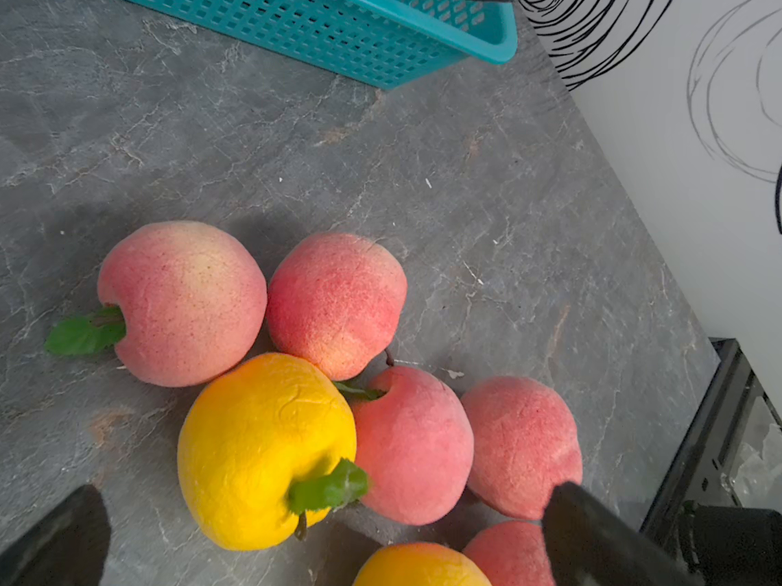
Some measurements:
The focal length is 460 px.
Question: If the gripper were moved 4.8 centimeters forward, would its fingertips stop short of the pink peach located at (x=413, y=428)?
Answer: Yes

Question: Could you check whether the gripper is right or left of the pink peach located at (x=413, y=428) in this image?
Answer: Left

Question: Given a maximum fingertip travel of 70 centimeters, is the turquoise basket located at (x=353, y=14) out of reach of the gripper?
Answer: No

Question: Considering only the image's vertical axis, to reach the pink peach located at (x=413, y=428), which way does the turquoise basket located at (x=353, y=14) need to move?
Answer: Down

